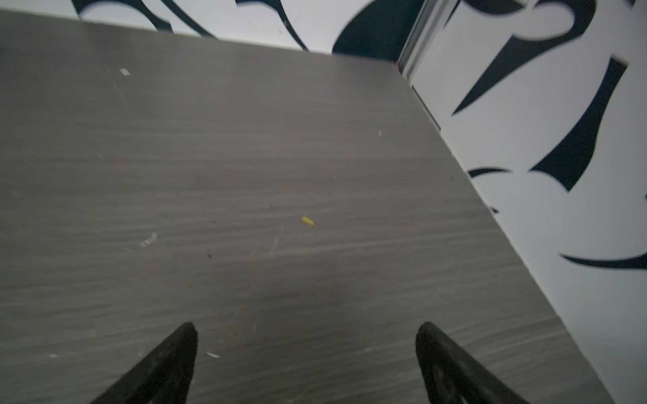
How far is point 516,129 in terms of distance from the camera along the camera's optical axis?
0.285 m

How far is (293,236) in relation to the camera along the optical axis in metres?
0.190

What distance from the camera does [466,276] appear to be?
203mm

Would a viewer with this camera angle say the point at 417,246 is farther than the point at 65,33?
No

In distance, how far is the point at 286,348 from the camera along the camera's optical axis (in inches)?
5.74

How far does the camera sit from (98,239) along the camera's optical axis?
0.524 ft

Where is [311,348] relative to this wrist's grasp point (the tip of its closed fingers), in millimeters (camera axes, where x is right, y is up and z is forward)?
(3, -38, 54)

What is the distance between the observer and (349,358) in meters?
0.150

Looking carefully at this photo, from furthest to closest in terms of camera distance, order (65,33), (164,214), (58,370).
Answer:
(65,33)
(164,214)
(58,370)

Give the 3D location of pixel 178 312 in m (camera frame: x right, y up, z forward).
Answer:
(-0.083, -0.065, 0.145)

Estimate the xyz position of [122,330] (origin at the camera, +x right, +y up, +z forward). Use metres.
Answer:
(-0.111, -0.071, 0.135)

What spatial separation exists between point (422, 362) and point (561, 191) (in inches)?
11.27

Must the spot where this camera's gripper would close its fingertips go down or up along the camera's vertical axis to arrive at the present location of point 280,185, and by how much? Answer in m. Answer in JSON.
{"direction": "up", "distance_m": 0.067}

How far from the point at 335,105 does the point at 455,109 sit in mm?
215

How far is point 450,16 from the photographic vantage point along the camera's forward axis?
14.65 inches

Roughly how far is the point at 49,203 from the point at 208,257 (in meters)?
0.123

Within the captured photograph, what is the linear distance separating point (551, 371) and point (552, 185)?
0.185 m

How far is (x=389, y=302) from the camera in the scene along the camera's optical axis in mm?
176

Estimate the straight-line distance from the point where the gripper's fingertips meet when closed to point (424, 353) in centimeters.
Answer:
4.7

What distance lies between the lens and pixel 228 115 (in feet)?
0.842

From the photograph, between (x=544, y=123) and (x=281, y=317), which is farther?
(x=544, y=123)

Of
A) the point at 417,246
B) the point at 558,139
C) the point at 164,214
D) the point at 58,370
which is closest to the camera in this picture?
the point at 58,370

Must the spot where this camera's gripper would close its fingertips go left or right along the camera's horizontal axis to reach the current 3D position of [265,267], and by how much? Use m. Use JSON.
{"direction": "left", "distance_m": 0.032}

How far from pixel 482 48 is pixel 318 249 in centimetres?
36.9

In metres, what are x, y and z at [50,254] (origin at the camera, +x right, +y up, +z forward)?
(-0.171, -0.031, 0.149)

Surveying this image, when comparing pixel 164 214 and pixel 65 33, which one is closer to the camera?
pixel 164 214

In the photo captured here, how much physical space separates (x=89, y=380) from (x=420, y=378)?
195 millimetres
